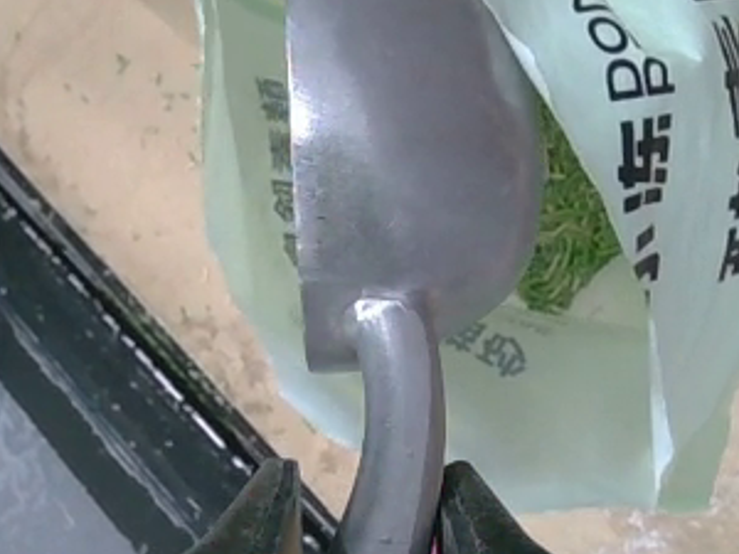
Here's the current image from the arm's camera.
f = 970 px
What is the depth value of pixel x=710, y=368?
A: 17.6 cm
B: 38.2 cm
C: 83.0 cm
A
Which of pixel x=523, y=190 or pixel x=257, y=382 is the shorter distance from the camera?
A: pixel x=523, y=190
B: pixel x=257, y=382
A
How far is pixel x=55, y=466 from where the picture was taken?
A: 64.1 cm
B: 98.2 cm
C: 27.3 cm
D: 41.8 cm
A
